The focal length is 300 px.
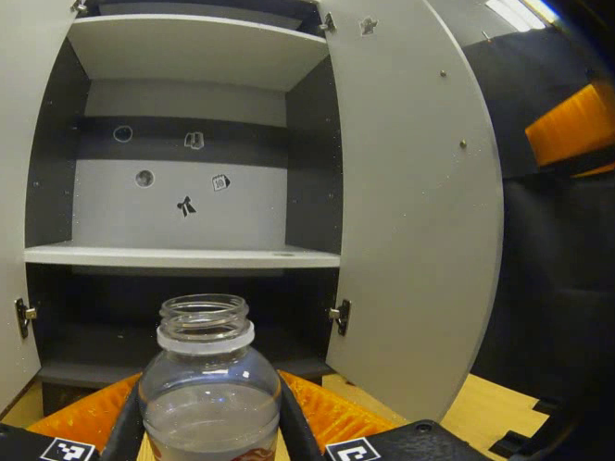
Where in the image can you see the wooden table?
(491, 407)

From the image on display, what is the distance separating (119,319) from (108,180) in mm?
338

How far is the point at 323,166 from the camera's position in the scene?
521 mm

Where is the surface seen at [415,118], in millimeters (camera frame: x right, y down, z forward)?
(135, -145, 311)

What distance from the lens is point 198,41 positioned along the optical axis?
40.8 cm

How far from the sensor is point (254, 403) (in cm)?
9.2

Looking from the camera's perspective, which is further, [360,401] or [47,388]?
[360,401]

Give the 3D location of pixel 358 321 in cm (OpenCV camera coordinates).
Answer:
(7.7, 14.0, 39.7)

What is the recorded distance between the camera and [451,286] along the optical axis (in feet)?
0.89

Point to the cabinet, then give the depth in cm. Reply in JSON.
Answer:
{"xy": [186, 177], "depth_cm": 57.8}

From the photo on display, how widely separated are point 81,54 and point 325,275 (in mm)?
644

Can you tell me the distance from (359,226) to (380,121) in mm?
165

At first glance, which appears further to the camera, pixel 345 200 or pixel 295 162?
pixel 295 162

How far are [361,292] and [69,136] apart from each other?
588mm

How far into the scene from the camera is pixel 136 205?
1.752 feet

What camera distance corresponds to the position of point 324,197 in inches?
20.47

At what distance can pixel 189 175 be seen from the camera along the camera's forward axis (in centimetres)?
58.1

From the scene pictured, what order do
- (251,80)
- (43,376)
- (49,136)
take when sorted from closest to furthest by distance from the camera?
(43,376), (49,136), (251,80)

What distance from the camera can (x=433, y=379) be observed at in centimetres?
26.2
